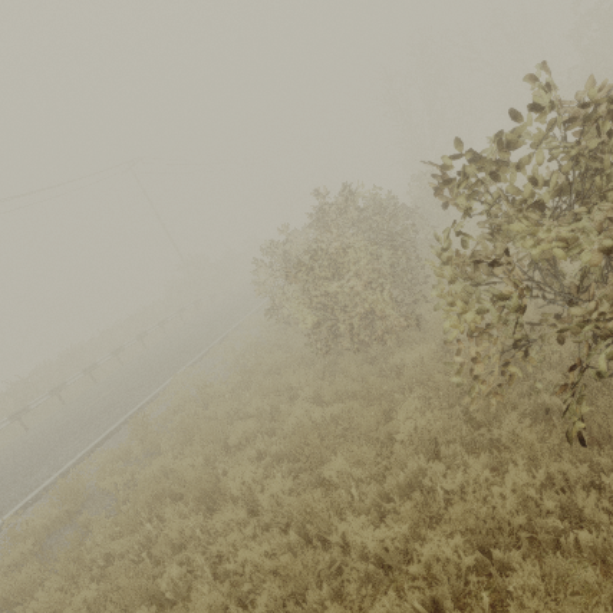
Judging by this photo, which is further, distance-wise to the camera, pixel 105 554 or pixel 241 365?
pixel 241 365

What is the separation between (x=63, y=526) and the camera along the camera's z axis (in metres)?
8.69

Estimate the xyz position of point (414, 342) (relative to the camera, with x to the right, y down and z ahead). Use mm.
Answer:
(2237, 796, 9436)

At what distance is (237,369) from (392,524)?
9.97m

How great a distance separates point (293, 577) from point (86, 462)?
8911 mm

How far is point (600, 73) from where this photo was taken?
2722 centimetres

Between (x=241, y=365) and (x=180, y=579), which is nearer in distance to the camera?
(x=180, y=579)

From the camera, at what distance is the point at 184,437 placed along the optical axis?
31.9ft

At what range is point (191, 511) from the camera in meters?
6.97

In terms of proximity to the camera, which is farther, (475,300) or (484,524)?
(475,300)

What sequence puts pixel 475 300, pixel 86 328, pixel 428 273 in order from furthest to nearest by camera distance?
pixel 86 328
pixel 428 273
pixel 475 300

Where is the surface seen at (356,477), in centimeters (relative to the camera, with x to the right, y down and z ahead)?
(67, 228, 584)

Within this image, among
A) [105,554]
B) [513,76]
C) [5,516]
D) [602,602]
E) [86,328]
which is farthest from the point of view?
[86,328]

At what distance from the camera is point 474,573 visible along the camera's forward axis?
377 centimetres

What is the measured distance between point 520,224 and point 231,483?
5185mm

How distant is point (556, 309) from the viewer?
858cm

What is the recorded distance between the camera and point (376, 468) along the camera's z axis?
230 inches

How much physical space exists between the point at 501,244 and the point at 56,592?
22.7 ft

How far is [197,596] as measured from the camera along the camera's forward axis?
491cm

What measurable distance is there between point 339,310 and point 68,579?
6904 millimetres

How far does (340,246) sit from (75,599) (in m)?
7.97

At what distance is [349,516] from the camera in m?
5.26

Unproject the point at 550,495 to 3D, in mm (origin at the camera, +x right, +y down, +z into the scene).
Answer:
(2443, 1910, 4347)
